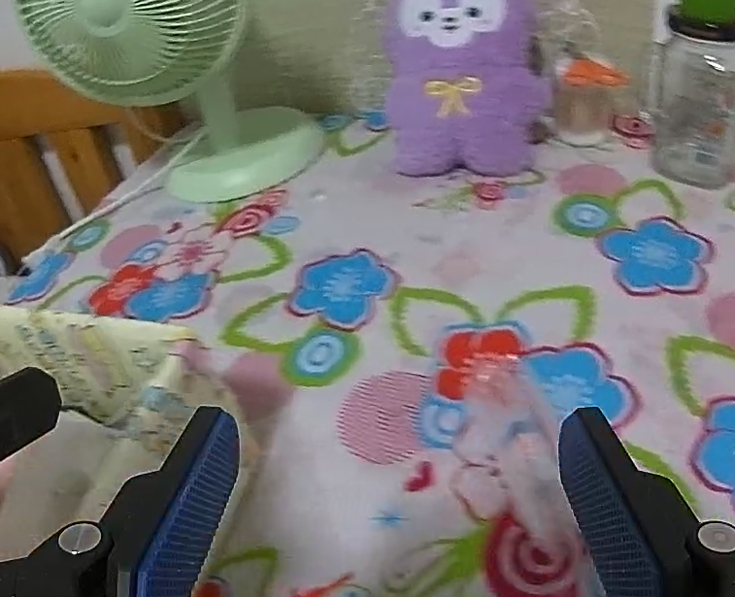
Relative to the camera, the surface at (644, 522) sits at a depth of 7.8 centimetres.
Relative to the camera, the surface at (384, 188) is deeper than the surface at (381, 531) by 23.5 centimetres.
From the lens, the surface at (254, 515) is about 28.6 centimetres away.
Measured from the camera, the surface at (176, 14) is 39.4 centimetres away.
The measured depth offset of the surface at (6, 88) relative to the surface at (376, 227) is 26.8 centimetres.
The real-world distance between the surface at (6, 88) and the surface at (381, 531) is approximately 82.5 centimetres.
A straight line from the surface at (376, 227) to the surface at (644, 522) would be 39.6 centimetres long.
